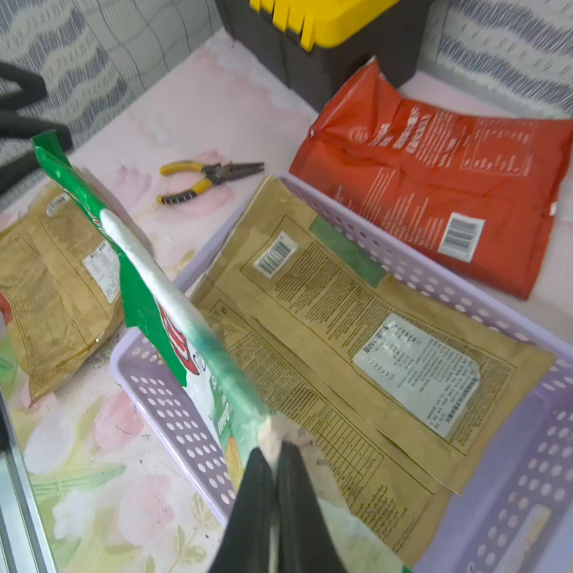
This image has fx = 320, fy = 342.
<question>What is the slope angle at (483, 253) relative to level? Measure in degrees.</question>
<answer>9</answer>
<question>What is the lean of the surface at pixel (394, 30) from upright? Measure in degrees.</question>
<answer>11</answer>
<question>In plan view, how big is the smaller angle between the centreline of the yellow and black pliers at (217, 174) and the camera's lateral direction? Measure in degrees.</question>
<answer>8</answer>
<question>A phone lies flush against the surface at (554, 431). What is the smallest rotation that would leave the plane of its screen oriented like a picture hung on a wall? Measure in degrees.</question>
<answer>4</answer>
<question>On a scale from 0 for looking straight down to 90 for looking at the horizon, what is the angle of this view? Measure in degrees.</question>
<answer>24</answer>
